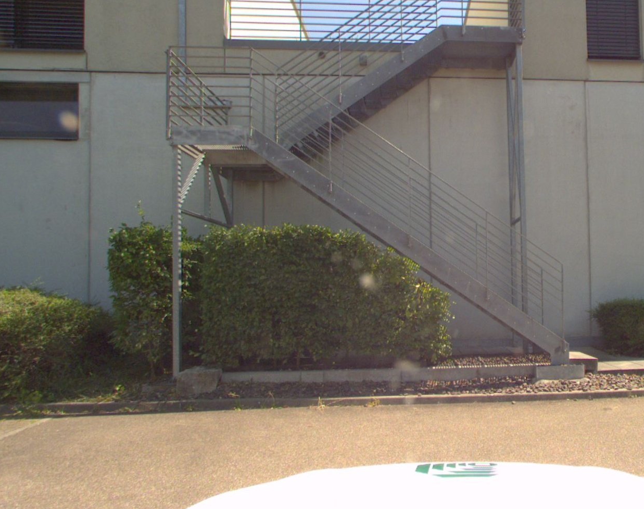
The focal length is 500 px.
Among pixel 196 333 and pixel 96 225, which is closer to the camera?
pixel 196 333

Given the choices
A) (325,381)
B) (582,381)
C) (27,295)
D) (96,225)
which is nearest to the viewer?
(582,381)

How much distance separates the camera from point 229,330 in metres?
6.87

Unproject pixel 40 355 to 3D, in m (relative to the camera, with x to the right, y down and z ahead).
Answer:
(-3.27, 1.24, 7.21)

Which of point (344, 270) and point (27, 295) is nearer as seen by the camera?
point (344, 270)

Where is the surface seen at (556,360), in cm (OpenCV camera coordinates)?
(311, 139, 615)

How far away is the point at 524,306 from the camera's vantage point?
293 inches

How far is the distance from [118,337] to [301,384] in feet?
11.6

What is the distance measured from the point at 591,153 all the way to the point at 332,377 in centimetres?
602

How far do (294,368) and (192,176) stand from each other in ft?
9.74

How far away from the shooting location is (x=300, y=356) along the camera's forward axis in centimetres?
759

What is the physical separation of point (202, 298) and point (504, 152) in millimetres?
5504

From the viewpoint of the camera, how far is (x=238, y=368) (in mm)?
7548

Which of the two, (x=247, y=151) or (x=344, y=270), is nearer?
(x=344, y=270)

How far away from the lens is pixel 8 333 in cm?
721

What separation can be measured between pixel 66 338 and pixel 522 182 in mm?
7099

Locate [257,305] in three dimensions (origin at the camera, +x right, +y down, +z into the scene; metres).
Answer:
(-0.75, 0.65, 6.96)

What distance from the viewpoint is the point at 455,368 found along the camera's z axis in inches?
253

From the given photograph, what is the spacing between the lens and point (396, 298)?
6.67 meters

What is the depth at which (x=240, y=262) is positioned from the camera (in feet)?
22.6

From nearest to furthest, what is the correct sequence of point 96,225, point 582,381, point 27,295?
point 582,381
point 27,295
point 96,225

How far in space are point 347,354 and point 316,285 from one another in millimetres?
1997

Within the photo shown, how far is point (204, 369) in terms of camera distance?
6.84 m
